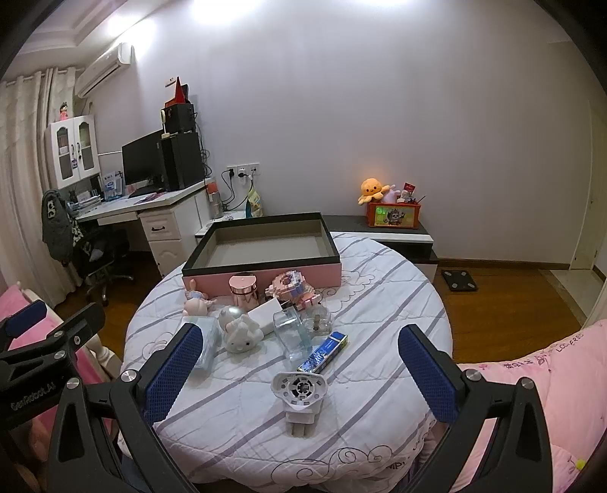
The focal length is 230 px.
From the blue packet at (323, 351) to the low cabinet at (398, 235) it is 116.7 centimetres.
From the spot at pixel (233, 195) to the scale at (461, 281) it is 181.5 centimetres.
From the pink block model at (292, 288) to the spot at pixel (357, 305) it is 10.7 centimetres.
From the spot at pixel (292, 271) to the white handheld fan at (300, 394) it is 20.6 centimetres.
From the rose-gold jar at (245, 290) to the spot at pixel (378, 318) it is 20.7 centimetres.
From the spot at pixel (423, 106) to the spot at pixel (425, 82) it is 18.2 centimetres.
